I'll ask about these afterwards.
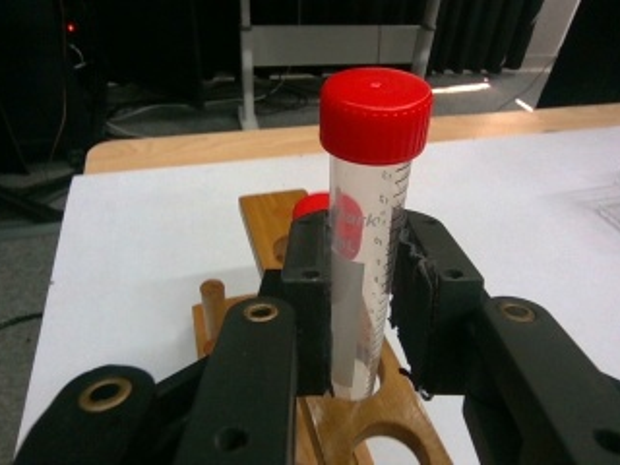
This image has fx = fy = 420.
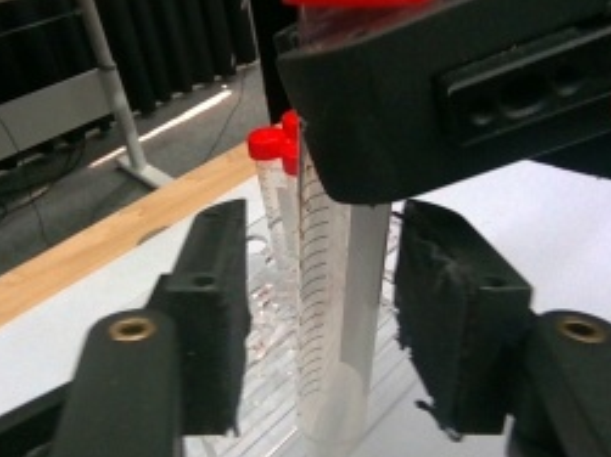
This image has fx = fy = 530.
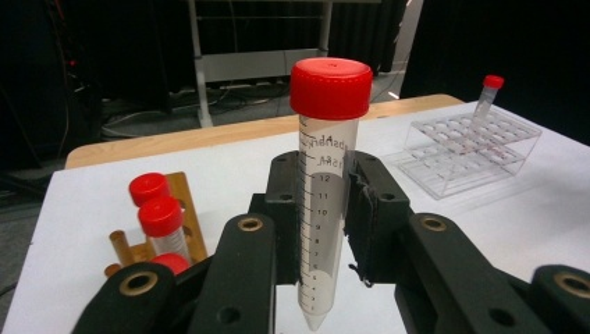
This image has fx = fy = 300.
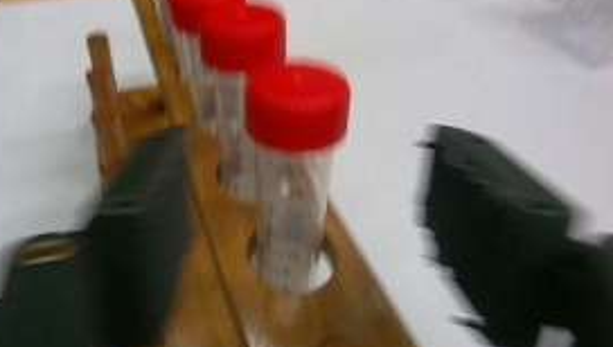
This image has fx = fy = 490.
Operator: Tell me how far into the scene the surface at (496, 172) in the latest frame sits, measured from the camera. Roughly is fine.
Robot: 3 inches.
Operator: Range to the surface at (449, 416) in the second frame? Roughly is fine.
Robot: 3 inches.
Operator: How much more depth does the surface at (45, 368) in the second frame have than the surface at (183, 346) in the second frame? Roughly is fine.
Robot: 10 inches.
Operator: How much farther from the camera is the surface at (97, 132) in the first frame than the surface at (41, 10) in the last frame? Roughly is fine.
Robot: 44 inches.
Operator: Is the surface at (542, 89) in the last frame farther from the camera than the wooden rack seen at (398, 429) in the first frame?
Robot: Yes.
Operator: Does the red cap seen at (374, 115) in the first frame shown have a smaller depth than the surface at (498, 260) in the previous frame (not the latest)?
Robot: Yes.
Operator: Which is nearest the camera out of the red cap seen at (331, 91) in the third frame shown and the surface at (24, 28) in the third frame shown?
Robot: The red cap seen at (331, 91) in the third frame shown.
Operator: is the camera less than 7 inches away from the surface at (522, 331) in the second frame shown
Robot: Yes.
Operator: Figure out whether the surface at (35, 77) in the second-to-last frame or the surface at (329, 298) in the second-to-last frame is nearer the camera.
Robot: The surface at (329, 298) in the second-to-last frame.
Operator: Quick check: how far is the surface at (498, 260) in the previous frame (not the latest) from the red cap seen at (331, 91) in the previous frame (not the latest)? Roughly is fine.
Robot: 13 inches.
